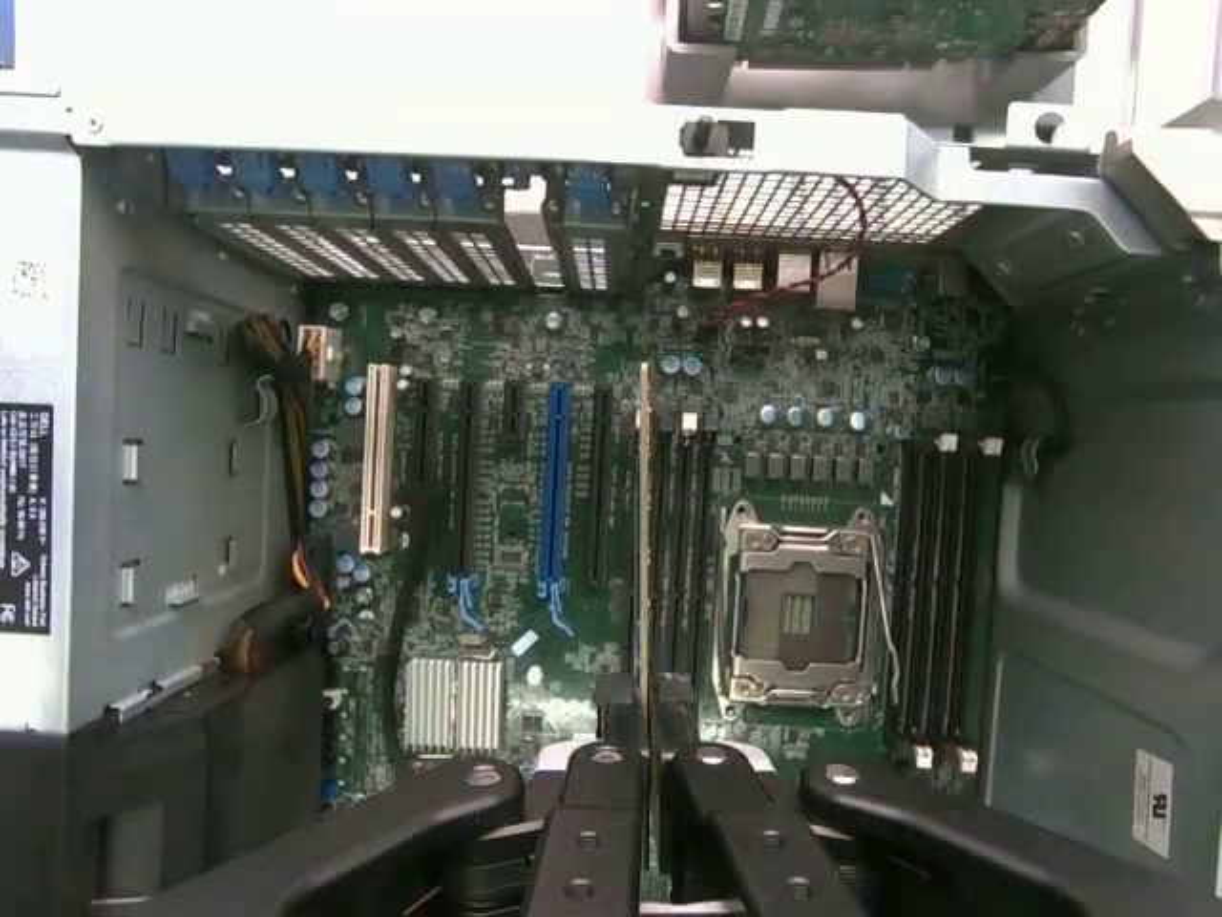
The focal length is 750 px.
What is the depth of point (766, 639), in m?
0.35
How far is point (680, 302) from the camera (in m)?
0.35
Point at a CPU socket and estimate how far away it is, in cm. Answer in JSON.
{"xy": [799, 610], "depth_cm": 34.9}
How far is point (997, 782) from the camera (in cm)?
34.3
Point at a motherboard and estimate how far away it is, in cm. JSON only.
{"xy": [707, 482], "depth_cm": 34.9}
